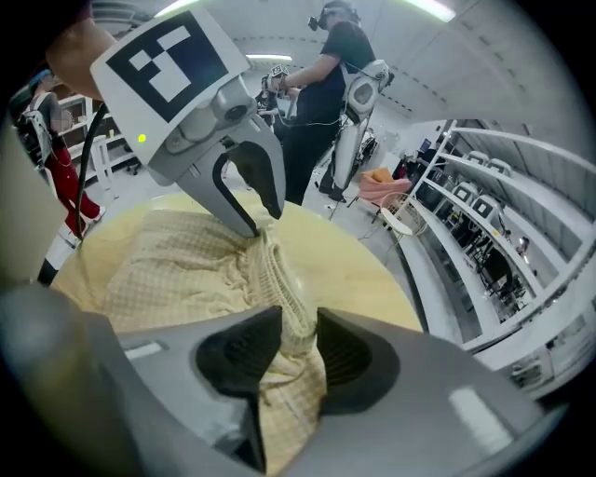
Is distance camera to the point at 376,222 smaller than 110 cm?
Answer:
No
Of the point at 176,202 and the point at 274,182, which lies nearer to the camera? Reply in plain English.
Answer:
The point at 274,182 is the nearer one.
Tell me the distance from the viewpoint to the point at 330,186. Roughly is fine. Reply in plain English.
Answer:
The point at 330,186 sits about 244 cm away.
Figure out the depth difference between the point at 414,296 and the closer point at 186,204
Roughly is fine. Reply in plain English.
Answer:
Something like 107 cm.
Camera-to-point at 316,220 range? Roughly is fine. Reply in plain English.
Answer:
It's roughly 31 cm from the lens.
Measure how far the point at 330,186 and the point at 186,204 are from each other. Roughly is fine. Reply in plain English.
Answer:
That's roughly 250 cm.
